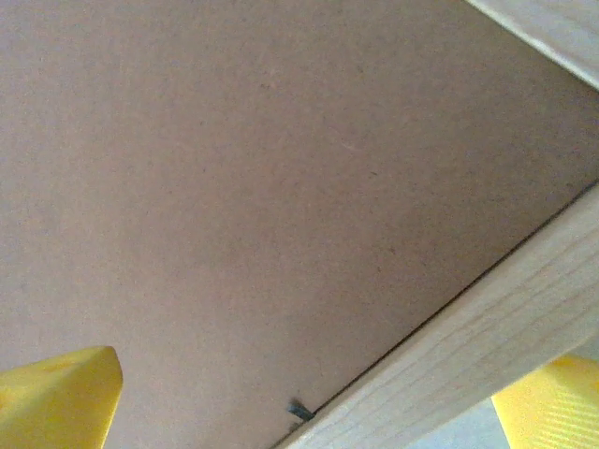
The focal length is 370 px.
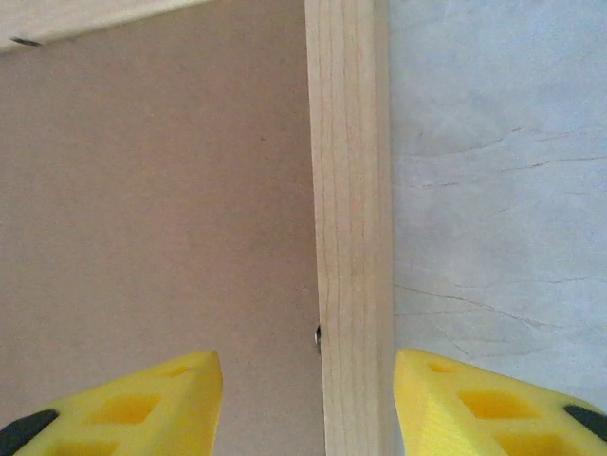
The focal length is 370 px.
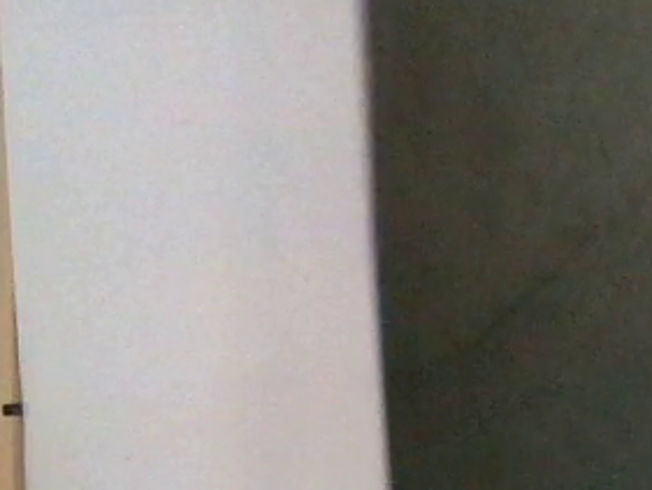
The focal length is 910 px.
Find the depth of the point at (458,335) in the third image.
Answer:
7.3 inches
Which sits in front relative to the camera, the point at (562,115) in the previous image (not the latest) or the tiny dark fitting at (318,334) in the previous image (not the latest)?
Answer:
the point at (562,115) in the previous image (not the latest)
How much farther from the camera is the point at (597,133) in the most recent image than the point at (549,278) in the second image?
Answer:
2.1 inches
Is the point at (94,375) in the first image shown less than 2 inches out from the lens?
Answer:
no
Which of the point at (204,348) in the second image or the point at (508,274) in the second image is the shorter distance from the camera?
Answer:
the point at (508,274) in the second image
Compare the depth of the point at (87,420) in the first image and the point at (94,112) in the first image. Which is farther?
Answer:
the point at (94,112) in the first image
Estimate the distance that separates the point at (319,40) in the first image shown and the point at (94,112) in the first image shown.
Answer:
3.6 inches
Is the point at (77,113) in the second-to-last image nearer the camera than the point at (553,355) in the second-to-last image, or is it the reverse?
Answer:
the point at (553,355) in the second-to-last image
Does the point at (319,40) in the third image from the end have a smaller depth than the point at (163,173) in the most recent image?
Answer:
yes
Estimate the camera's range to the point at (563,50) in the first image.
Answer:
2.8 inches
